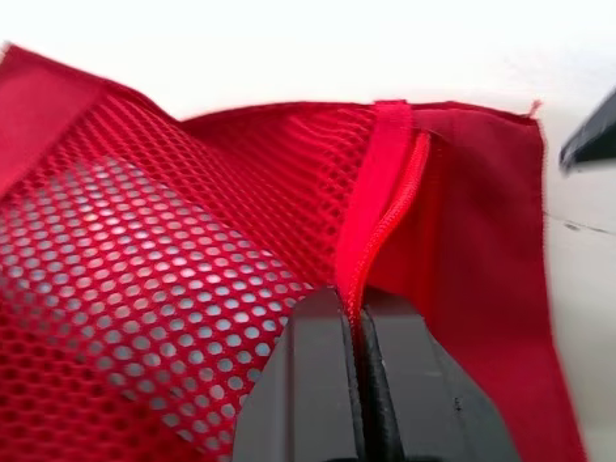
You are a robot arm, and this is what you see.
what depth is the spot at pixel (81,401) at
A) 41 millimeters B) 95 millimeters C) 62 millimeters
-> B
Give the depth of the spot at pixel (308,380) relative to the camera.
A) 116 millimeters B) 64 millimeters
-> B
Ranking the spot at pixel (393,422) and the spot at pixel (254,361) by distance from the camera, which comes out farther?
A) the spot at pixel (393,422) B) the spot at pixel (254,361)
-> B
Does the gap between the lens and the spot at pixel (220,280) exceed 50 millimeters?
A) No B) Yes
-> B
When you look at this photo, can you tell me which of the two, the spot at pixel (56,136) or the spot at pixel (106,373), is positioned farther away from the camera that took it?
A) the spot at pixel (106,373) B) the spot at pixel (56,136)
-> B
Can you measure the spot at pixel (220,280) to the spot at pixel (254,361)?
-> 19 millimeters.
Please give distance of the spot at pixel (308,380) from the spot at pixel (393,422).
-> 11 millimeters.
